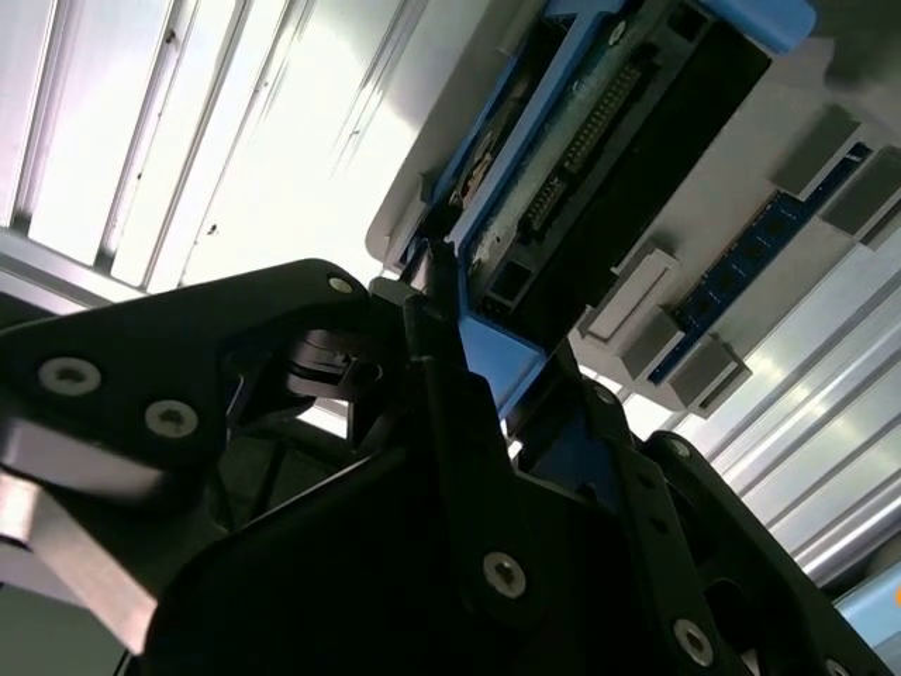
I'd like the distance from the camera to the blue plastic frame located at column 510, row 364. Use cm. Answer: 12.2
